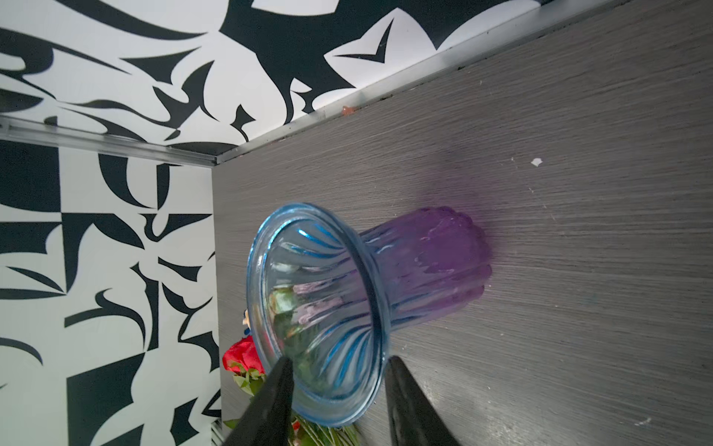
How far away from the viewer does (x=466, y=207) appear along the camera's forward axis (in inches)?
10.97

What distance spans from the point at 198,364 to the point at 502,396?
2.534ft

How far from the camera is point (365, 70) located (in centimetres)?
34.9

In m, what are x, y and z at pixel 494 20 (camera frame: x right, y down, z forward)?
(0.162, -0.201, 0.264)

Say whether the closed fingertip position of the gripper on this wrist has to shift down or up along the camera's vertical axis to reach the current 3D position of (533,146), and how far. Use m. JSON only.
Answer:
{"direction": "up", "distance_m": 0.121}

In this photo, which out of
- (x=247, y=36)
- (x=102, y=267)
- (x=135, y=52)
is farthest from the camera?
(x=102, y=267)

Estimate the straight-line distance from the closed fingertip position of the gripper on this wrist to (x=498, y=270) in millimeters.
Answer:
234

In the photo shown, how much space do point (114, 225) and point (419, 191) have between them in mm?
689

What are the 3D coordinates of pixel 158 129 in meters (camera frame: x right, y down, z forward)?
(-0.389, -0.192, 0.535)

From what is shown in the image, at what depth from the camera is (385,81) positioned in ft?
1.162

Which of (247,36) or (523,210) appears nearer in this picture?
(523,210)

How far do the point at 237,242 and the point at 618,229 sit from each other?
639 mm

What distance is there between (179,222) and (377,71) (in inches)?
24.88

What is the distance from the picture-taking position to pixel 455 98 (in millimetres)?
285

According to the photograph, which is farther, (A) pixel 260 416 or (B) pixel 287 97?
(B) pixel 287 97

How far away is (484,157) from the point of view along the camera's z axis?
0.876 feet

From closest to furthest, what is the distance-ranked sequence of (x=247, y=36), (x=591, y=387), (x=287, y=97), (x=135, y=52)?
(x=591, y=387), (x=247, y=36), (x=135, y=52), (x=287, y=97)

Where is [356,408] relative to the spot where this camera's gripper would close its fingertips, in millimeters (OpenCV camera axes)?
(8, 24, 14)

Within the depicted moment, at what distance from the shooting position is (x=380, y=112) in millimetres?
350

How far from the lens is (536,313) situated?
0.785 feet

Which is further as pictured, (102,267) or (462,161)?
(102,267)

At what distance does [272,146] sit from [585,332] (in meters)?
0.522

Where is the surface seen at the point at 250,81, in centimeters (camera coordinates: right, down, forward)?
(-13.7, -20.3, 37.9)

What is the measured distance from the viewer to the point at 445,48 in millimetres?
304

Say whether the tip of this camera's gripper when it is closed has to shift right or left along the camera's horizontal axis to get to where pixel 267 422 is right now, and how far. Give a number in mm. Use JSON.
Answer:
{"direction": "left", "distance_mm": 17}

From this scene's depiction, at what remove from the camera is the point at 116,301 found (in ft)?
1.936

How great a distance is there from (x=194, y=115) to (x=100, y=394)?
2.051ft
